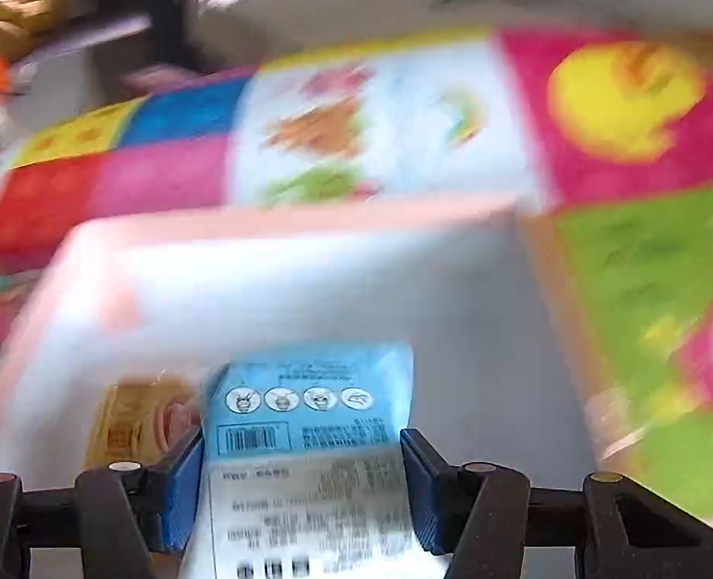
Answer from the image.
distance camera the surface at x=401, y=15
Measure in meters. 1.085 m
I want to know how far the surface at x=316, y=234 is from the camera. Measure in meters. 0.232 m
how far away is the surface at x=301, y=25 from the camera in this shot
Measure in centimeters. 110.7 cm
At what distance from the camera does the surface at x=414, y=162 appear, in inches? 14.2 in
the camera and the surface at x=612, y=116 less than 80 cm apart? yes
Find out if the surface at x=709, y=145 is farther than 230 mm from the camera yes
